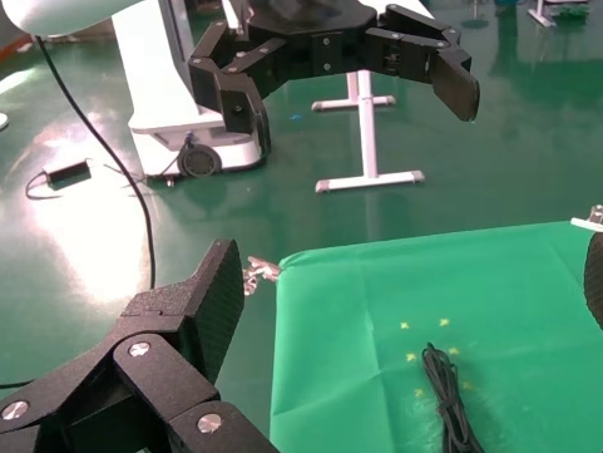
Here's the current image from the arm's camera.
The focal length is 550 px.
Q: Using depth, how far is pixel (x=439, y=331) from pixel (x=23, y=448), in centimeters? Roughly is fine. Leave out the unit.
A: 71
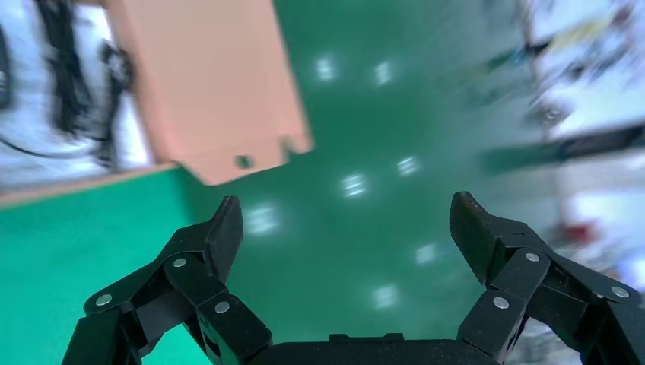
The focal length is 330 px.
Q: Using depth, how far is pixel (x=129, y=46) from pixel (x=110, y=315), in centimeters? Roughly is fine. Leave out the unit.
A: 43
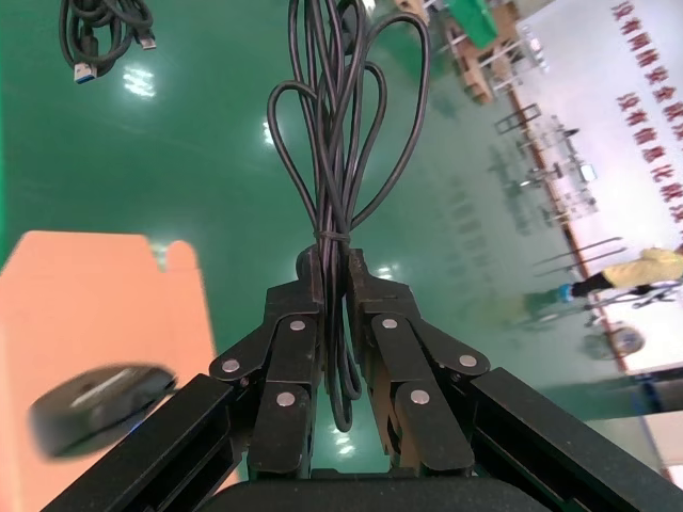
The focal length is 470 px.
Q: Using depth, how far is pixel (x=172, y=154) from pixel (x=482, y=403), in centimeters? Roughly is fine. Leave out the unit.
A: 77
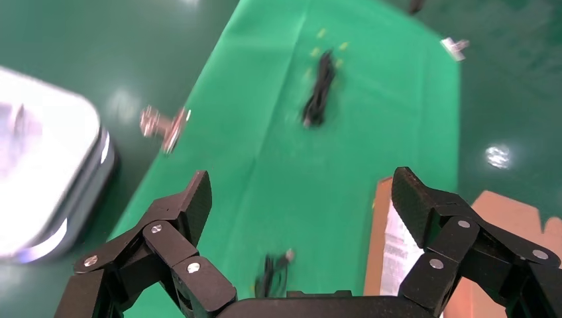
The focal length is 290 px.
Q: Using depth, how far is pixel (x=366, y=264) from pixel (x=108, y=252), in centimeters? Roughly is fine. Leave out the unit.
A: 49
